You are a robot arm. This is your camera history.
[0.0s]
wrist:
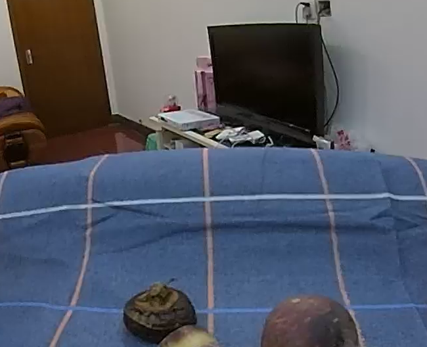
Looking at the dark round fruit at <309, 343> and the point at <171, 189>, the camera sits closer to the dark round fruit at <309, 343>.
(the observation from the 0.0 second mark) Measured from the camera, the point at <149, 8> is 308 centimetres away.
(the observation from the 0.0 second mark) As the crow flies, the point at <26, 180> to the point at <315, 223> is 24 centimetres.
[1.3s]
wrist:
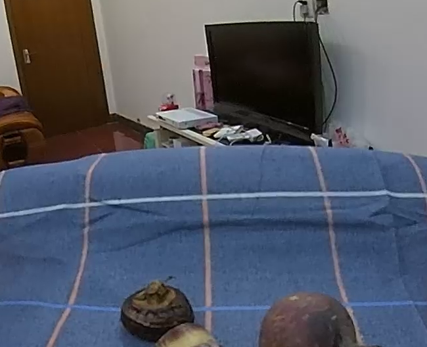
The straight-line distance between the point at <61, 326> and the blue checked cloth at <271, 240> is 15 centimetres.
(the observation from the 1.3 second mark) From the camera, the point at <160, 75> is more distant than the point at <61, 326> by 292 centimetres.
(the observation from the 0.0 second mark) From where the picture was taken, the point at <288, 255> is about 28 centimetres away.
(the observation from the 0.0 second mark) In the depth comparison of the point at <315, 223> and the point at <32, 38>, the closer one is the point at <315, 223>.
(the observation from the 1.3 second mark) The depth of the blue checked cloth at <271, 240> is 28 centimetres.
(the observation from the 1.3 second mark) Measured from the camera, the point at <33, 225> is 30 centimetres away.
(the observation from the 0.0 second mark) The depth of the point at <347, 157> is 32 centimetres.
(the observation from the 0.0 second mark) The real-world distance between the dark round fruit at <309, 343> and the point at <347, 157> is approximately 20 centimetres.
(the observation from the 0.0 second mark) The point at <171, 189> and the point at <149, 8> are 313 centimetres apart.
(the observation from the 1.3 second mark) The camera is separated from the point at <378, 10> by 133 centimetres.
